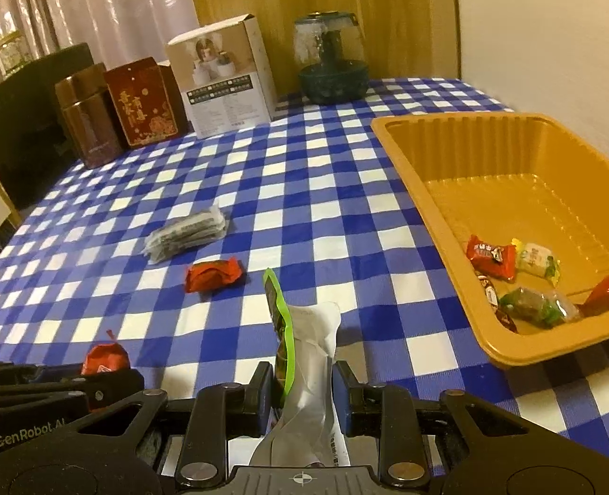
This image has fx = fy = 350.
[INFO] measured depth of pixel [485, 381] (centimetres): 17.5
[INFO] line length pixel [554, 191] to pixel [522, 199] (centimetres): 4.8
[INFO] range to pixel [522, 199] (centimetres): 30.3
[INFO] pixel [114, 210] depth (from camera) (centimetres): 43.3
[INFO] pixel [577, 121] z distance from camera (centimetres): 34.7
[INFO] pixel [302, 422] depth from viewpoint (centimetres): 11.3
